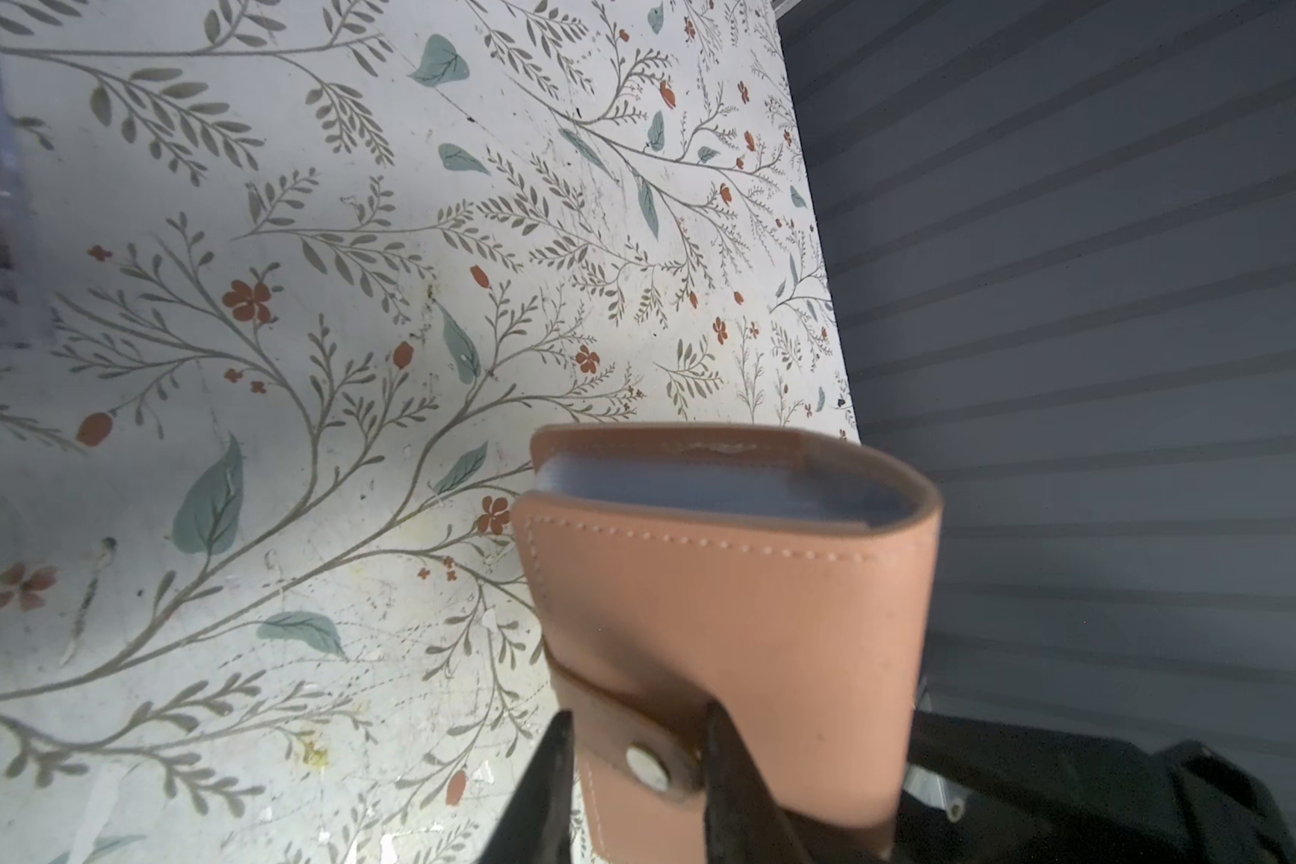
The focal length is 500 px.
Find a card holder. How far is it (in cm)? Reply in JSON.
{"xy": [727, 555], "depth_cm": 7.5}
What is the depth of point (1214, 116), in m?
0.359
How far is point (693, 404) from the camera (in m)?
0.317
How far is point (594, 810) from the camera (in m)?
0.122
